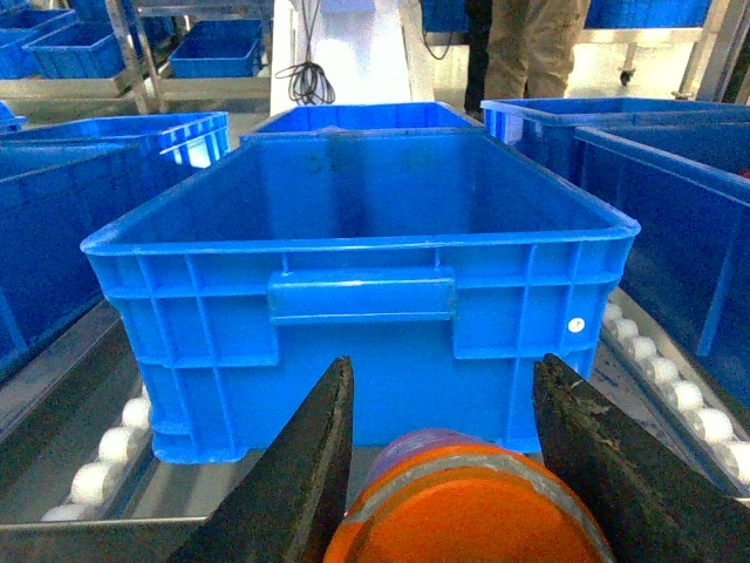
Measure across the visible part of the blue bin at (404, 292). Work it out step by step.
Actual size ≈ 29.1 cm
Edges: (111, 302), (616, 285)
Size in pixels = √((616 − 111)² + (302 − 285)²) = 505 px
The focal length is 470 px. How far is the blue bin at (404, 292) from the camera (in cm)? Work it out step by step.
Distance from the camera = focal length × actual size ÷ size in pixels = 470 × 29.1 ÷ 505 = 27.1 cm
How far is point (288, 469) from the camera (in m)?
0.067
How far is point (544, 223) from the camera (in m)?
0.384
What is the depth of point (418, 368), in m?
0.287
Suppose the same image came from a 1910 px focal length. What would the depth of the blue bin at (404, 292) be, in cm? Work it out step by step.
Distance from the camera = focal length × actual size ÷ size in pixels = 1910 × 29.1 ÷ 505 = 110.1 cm
